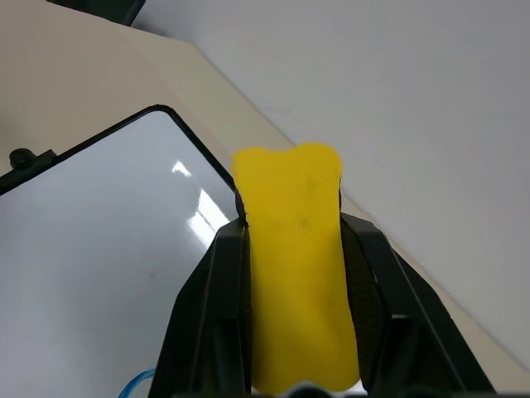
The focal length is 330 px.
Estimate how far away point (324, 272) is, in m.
0.085
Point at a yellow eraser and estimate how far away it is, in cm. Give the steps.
Position in the image: (296, 265)
Edges: (285, 150), (304, 380)
Size in pixels = √((304 − 285)² + (380 − 150)²) = 231 px
True size ≈ 6.4 cm
Depth = focal length × true size ÷ size in pixels = 330 × 6.4 ÷ 231 = 9.1 cm
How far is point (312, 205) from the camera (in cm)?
9.4
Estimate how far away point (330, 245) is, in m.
0.088
